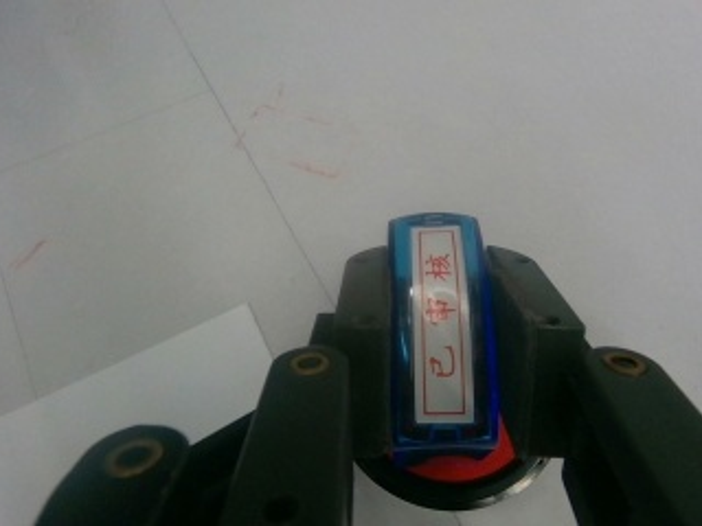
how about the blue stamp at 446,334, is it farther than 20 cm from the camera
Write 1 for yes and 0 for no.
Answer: 0
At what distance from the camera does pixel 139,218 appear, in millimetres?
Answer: About 176 mm from the camera.
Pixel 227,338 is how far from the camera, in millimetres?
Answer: Roughly 155 mm.
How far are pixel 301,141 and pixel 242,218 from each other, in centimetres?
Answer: Best guess: 3.9 cm.
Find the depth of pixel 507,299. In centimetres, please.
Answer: Maybe 8.2 cm.
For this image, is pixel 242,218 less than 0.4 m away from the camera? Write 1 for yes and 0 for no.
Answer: 1
